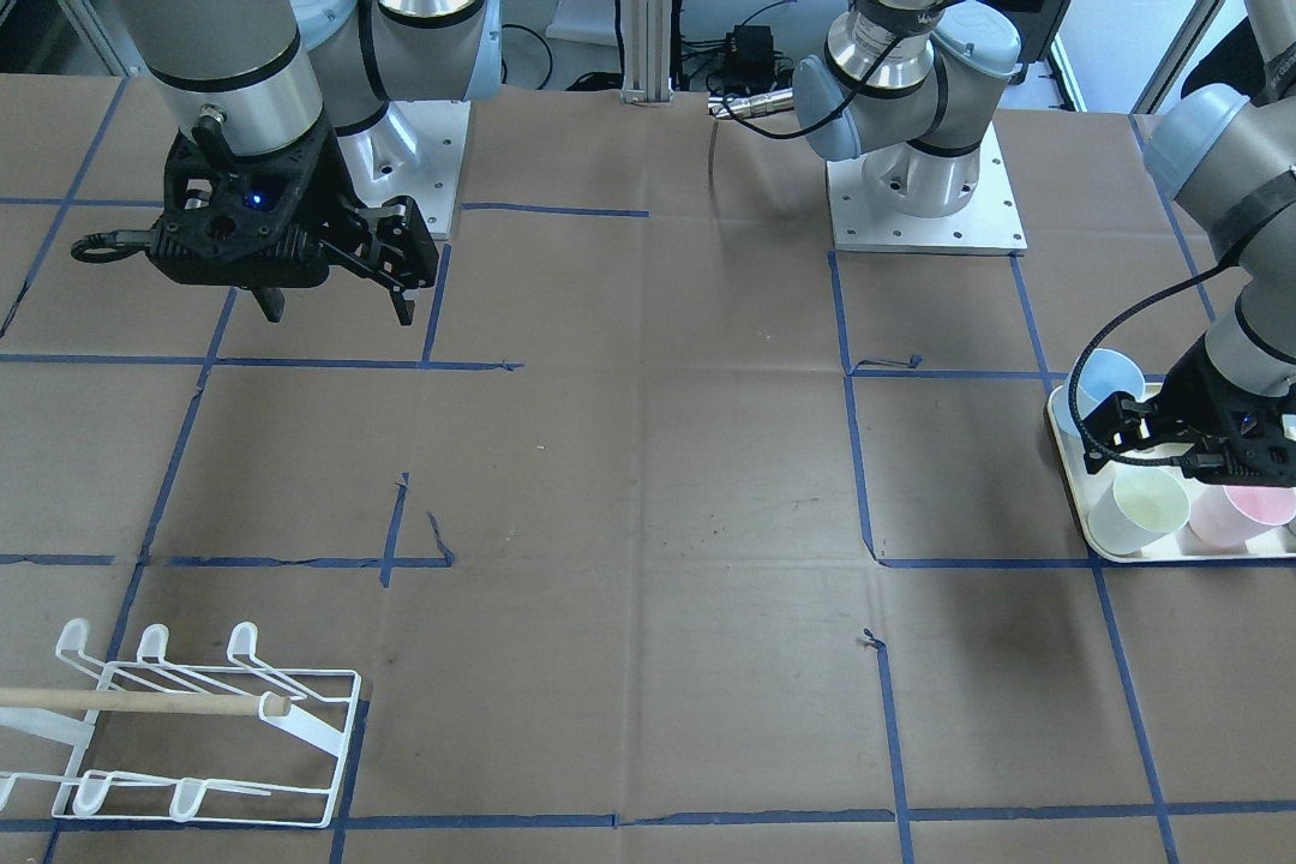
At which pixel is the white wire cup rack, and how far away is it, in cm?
(238, 739), 74.7 cm
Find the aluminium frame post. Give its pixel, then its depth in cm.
(647, 23), 108.8 cm
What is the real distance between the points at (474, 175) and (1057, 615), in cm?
88.6
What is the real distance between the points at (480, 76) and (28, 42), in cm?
235.2
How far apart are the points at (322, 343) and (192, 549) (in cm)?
26.6
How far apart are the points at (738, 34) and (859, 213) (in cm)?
146.4
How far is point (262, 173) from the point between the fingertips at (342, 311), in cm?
16.3
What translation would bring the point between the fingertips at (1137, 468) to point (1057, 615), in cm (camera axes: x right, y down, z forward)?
-4.6, 15.1, 6.7
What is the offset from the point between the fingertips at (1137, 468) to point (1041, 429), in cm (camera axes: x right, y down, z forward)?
-2.0, -3.9, 17.4
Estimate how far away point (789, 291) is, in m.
1.039
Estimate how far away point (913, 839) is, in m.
0.739
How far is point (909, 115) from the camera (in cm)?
93.2
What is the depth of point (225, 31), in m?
0.389
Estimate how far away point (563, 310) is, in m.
1.005
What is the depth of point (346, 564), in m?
0.835
